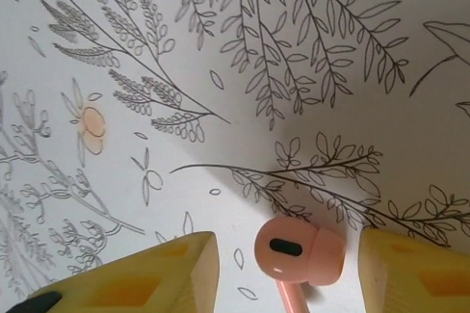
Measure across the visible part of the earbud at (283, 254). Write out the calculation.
True size ~ 2.0 cm
Endpoints: (257, 234), (322, 284)
Apparent size = sqrt((322 - 257)**2 + (284 - 234)**2) = 82 px
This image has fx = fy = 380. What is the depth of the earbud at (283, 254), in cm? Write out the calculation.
Distance from the camera = focal length * true size / apparent size = 380 * 2.0 / 82 = 9.3 cm
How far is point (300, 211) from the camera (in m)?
0.099
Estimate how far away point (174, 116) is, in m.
0.109
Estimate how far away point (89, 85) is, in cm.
12.2
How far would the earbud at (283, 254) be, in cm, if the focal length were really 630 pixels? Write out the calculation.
Distance from the camera = focal length * true size / apparent size = 630 * 2.0 / 82 = 15.4 cm
